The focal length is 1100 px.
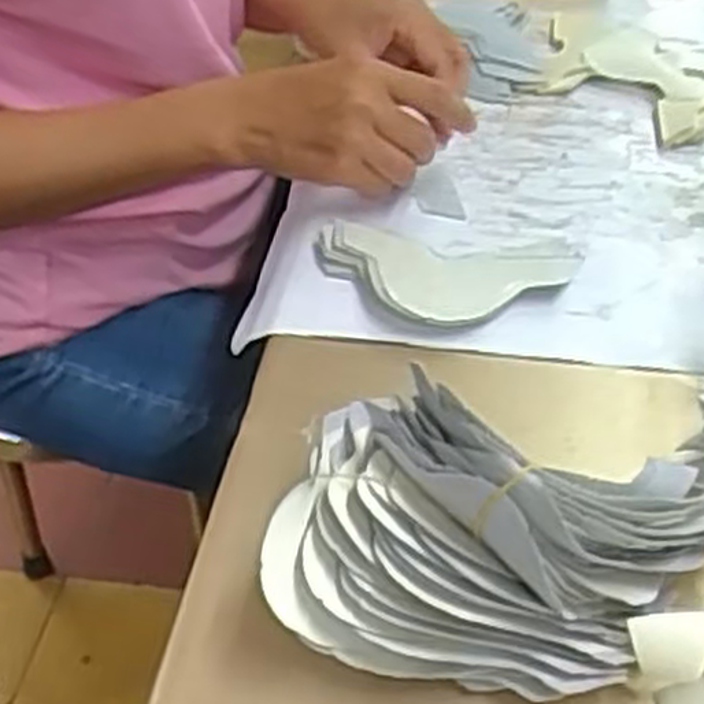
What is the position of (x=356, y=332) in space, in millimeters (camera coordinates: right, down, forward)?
(3, -11, 620)

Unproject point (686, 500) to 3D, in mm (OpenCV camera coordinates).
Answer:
(142, 63, 460)

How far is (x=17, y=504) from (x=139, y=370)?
0.616 metres

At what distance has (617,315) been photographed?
626mm

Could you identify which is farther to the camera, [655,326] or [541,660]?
[655,326]

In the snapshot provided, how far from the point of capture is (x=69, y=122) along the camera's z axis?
67.3 cm

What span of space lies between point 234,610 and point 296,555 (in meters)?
0.042

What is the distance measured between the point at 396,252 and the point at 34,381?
0.303 m

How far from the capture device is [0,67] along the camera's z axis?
721 millimetres

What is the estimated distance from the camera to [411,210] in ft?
2.317

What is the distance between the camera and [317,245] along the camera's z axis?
0.681 meters

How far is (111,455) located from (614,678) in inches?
19.95

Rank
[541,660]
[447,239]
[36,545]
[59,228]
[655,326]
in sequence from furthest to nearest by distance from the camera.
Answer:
[36,545], [59,228], [447,239], [655,326], [541,660]

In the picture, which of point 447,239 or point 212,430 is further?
point 212,430

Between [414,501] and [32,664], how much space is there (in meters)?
0.937

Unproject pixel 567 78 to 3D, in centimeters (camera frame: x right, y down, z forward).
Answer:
(15.6, -19.7, 80.4)

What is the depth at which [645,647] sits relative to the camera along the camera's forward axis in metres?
0.428

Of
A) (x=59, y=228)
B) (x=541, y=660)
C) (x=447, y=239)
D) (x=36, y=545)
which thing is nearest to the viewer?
(x=541, y=660)

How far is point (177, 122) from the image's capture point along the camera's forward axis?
66.7 centimetres

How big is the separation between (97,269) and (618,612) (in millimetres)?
484

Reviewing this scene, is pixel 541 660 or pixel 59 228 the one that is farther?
pixel 59 228

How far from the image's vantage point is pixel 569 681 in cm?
42.6

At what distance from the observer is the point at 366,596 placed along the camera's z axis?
1.439ft
